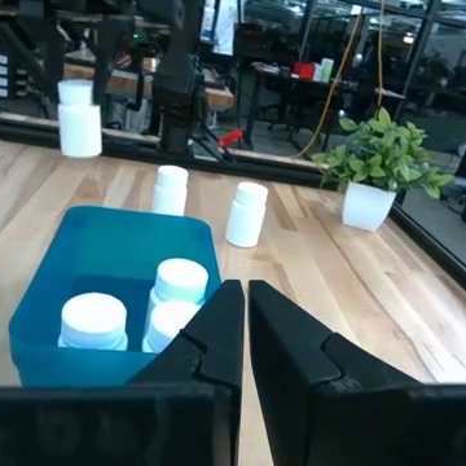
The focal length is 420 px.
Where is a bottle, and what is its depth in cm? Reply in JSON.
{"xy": [246, 218], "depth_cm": 48.5}
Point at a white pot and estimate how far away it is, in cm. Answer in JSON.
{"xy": [366, 202], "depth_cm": 58.7}
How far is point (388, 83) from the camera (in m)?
3.845
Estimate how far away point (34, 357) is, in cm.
21.1
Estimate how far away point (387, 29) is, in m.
3.672
